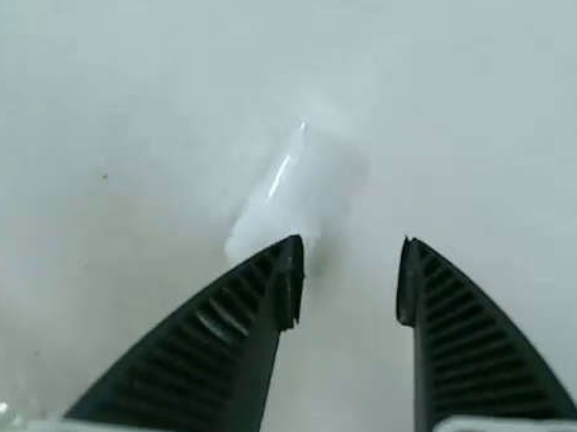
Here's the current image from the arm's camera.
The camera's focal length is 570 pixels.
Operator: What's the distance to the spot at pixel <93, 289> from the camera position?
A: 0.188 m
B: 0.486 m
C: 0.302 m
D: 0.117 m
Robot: A
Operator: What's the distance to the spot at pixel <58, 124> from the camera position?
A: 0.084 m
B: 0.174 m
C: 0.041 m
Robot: B
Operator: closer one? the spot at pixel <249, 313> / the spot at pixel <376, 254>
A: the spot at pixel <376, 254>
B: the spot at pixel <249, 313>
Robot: B
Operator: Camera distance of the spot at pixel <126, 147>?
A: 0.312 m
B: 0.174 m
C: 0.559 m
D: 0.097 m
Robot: B
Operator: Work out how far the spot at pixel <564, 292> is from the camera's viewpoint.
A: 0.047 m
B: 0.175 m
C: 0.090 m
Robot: B
